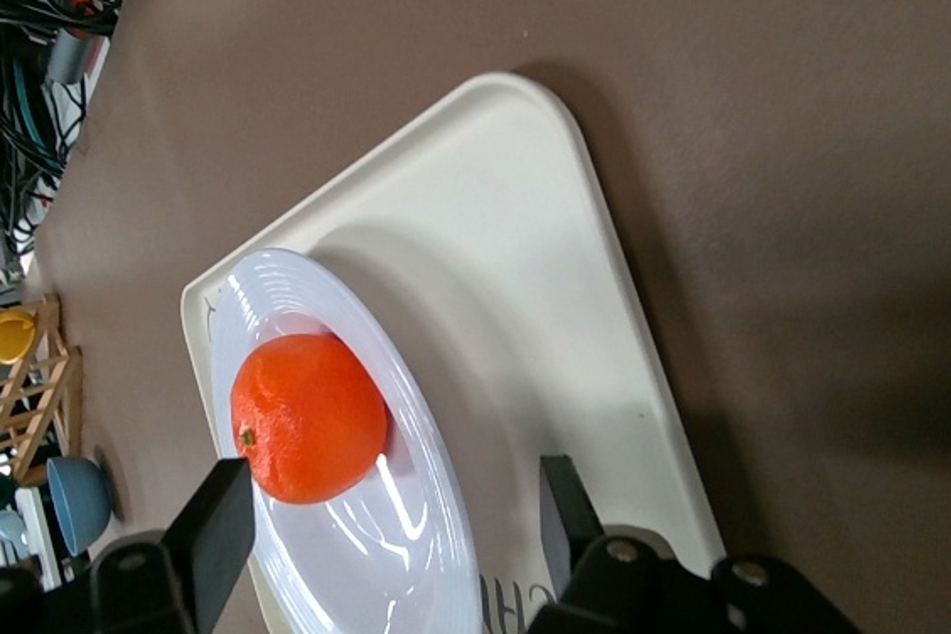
Q1. How far past the fingertips, in the pointing direction, is the plate at column 400, row 557?
A1. 127 millimetres

Q2. Give the end-effector-frame move to the tray at column 538, row 255, all three parts.
A2. 45 millimetres right, 48 millimetres up, 61 millimetres forward

Q3. how much up/down does the arm need to go, in the gripper's own frame, to face the plate at column 400, row 557 straight on
A3. 103 millimetres down

